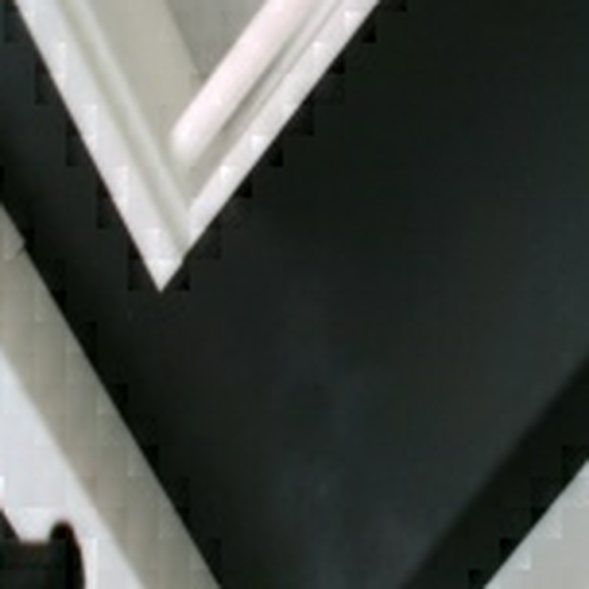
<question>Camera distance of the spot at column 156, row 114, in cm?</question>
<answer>14.1 cm.</answer>
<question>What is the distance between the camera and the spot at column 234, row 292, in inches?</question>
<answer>7.9 in.</answer>
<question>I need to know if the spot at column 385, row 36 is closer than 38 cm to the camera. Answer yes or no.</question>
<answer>Yes.</answer>
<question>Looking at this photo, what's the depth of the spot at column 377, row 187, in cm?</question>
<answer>19.1 cm.</answer>
